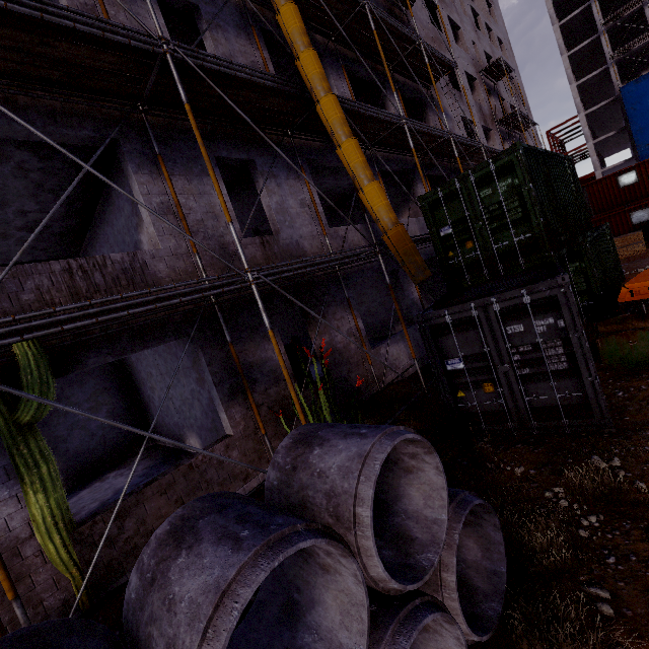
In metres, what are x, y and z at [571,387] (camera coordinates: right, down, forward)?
(3.98, 1.02, 5.23)

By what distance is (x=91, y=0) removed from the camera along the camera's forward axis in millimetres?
6402

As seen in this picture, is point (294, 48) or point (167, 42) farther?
point (294, 48)

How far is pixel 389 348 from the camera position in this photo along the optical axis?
10.8 meters

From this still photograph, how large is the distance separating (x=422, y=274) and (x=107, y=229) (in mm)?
8815

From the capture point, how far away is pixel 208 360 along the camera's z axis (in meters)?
6.59

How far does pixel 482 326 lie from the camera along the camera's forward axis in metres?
5.72

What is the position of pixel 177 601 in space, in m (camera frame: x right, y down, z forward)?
(-0.83, 1.56, 1.83)

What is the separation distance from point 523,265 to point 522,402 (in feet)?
10.8

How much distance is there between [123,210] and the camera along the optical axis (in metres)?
8.14

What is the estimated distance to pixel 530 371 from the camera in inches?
216

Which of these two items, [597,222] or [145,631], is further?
[597,222]

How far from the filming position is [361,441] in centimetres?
270

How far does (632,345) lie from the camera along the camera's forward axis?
6332 mm

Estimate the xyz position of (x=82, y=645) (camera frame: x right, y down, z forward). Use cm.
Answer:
(-139, 185, 187)

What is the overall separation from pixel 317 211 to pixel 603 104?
184ft

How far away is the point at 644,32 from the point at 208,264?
65.3m

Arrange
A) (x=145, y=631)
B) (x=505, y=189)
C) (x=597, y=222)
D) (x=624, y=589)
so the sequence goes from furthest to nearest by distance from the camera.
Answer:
(x=597, y=222) → (x=505, y=189) → (x=624, y=589) → (x=145, y=631)

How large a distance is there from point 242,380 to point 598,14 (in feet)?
201

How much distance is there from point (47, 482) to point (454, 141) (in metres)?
17.7

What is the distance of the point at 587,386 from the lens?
5102 millimetres

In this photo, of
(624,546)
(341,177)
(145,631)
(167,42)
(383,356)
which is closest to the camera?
(145,631)
